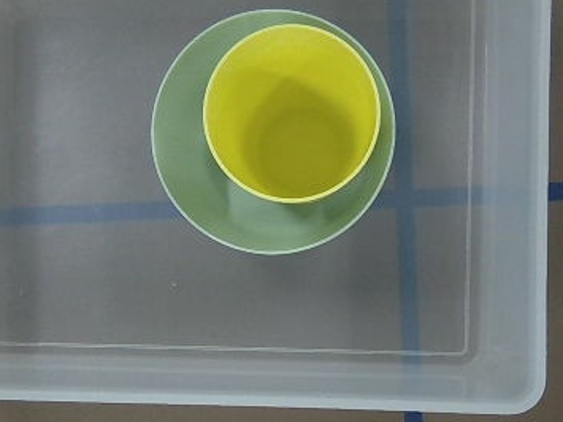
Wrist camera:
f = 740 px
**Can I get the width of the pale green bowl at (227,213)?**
About 4.6 inches.

